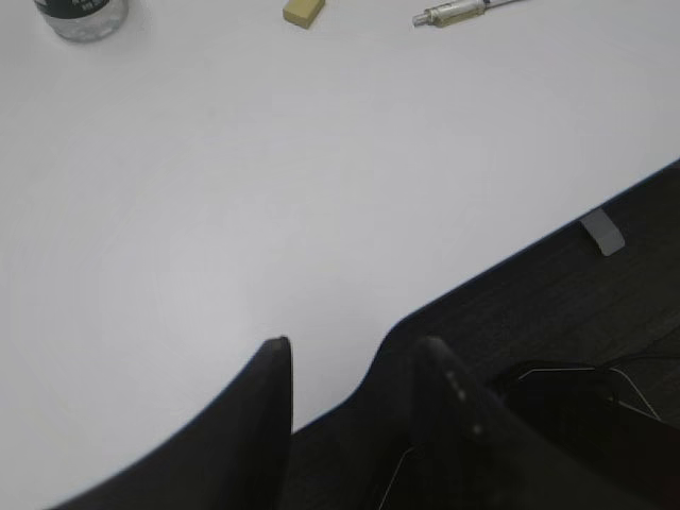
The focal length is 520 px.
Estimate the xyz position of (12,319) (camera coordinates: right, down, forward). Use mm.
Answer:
(-197, 50, 316)

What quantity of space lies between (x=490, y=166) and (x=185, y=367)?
23.9 centimetres

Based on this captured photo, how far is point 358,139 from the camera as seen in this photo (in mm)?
371

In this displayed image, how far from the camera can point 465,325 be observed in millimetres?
1022

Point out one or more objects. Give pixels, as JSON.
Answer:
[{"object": "water bottle", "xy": [81, 12]}, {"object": "pen", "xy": [461, 10]}]

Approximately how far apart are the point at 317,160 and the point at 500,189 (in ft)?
0.419

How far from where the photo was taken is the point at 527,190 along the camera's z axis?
1.174ft

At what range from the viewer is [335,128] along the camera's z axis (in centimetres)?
37.4

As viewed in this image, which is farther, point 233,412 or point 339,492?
point 339,492

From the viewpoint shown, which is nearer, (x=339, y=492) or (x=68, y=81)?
(x=68, y=81)

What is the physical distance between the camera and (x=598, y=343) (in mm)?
1010

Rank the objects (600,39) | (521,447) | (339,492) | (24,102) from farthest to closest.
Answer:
(339,492) > (600,39) > (24,102) > (521,447)

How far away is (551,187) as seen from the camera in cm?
35.9

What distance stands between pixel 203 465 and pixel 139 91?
363mm

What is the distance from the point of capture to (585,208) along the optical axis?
35.4 cm

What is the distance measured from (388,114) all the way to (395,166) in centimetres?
4.3

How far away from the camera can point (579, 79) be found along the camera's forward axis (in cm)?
39.5

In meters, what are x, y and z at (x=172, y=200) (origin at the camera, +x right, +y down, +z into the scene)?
(-0.111, -0.024, 0.349)
